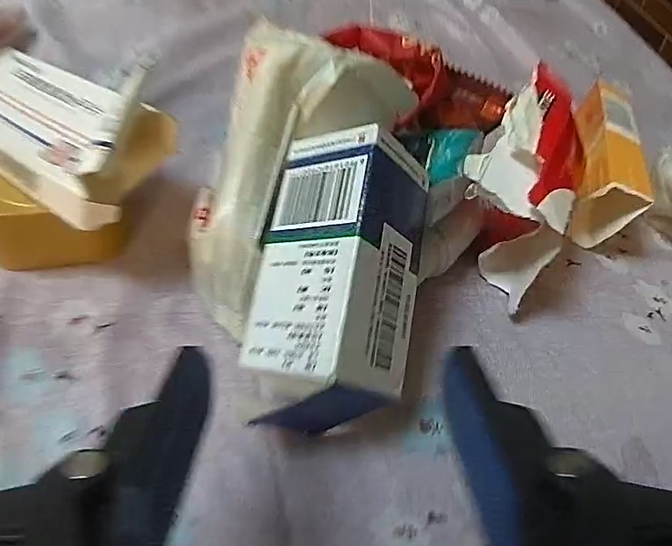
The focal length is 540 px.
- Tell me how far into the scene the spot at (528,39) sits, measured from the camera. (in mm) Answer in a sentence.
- Looking through the camera, the spot at (528,39) is about 415 millimeters away.
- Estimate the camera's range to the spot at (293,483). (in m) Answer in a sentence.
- The camera is separated from the spot at (293,483) by 0.16 meters.
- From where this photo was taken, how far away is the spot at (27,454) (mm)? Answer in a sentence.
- The camera sees the spot at (27,454) at a depth of 144 millimeters.
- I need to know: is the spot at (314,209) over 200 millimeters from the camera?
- Nope.
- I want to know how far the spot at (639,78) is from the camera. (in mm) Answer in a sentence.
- The camera sees the spot at (639,78) at a depth of 419 millimeters.
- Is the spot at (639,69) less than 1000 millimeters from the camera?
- Yep.
